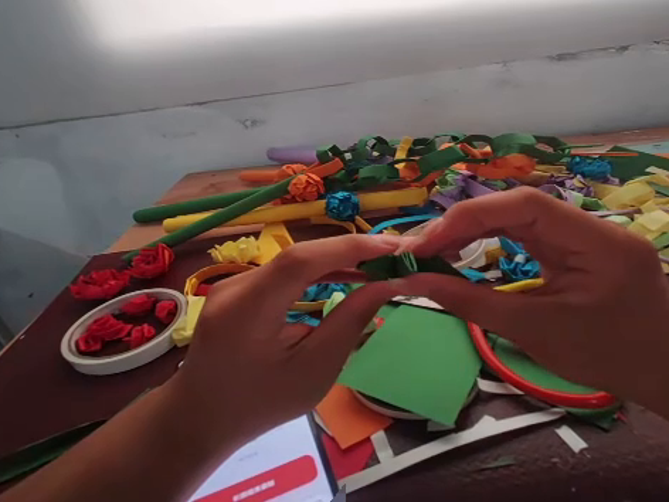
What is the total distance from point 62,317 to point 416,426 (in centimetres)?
34.1

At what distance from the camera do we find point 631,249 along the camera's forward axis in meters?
0.157

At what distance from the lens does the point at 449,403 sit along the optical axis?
285 mm

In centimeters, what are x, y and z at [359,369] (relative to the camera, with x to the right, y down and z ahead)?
(1.7, 9.2, 31.7)

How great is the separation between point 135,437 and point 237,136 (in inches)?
23.60

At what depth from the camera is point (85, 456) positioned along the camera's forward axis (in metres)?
0.233

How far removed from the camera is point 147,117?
2.269ft

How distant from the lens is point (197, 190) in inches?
26.75

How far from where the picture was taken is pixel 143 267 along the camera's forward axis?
18.19 inches

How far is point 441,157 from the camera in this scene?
429 millimetres

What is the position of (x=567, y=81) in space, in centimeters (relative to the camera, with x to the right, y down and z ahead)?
(37.6, -35.4, 62.3)

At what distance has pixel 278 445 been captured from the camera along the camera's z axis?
28.8 cm

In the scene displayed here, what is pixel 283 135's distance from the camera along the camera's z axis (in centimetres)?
70.7

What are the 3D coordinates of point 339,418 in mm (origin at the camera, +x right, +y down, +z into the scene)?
(5, 119, 300)
